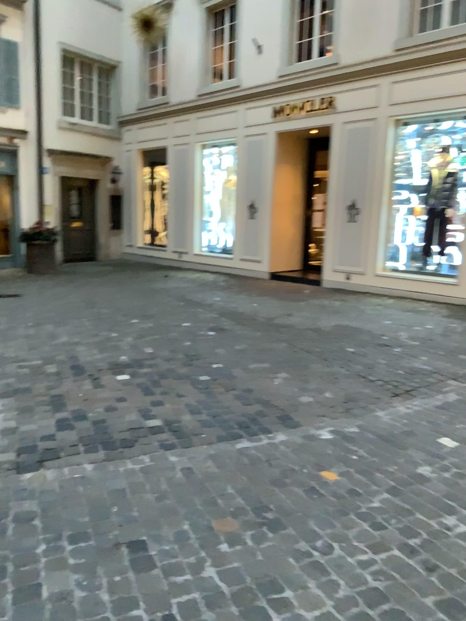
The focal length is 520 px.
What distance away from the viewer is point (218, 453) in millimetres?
2871

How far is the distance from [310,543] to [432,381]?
251cm

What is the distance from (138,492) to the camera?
244 cm

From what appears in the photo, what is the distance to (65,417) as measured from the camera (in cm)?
330

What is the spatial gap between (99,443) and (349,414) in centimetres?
163

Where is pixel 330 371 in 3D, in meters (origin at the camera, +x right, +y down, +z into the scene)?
(0.83, 0.57, 4.37)

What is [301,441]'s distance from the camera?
3.05 metres

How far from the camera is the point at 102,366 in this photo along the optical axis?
4.32 metres

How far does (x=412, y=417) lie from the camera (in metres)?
3.43

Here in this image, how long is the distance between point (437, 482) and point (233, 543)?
1125 mm

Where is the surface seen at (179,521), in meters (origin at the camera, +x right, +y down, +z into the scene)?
(-0.22, 0.93, 2.20)

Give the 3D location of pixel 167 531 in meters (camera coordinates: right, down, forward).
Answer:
(-0.27, 0.94, 2.13)

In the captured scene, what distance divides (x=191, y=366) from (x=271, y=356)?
30.3 inches

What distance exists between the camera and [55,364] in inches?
170

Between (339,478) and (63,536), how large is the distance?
4.36 feet

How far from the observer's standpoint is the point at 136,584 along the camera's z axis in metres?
1.82

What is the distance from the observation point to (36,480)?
2537 mm

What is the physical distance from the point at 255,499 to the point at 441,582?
85 centimetres
